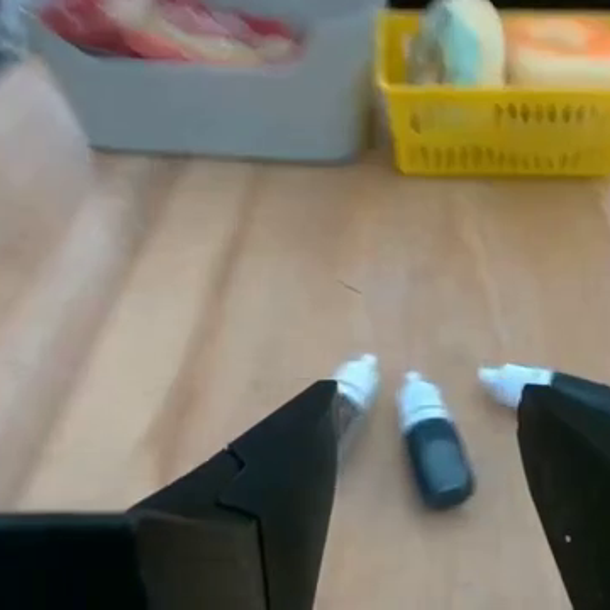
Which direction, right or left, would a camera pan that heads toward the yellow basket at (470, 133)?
right
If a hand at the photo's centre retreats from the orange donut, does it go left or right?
left
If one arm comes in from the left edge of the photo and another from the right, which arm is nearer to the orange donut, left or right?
right
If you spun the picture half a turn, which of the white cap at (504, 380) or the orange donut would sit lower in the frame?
the orange donut
